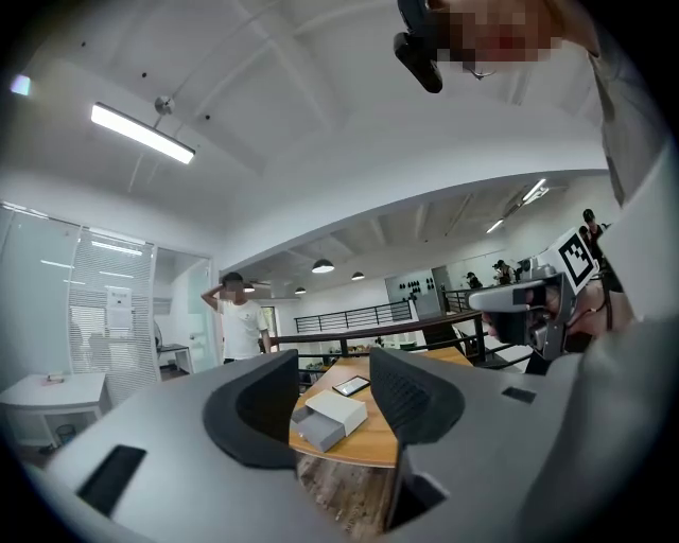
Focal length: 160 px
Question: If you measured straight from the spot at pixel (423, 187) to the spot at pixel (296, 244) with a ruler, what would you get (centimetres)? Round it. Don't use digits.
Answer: one hundred sixty-three centimetres

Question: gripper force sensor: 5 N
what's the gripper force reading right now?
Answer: 5 newtons

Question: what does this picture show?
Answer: it's a fisheye view from a gripper in a bright white room, with its jaws open toward a wooden table and a few people around.

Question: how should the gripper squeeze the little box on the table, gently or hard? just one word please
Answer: gently

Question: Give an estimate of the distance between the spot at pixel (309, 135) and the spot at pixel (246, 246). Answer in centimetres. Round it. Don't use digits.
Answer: one hundred ninety-eight centimetres

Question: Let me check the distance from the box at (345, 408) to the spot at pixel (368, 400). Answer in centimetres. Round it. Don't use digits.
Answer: twenty centimetres

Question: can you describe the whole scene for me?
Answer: a bright indoor space with white walls and ceiling, long light fixtures, hanging lamps and a dark railing. two dark gripper jaws reach toward a wooden table holding a grey and white box and a flat dark-framed item. a person in a white t-shirt stands to the left with a hand raised to their head, and other people are on the right.

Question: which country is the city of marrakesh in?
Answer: marrakesh is in morocco.

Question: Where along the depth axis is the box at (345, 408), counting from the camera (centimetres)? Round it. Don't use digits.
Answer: fifty-four centimetres

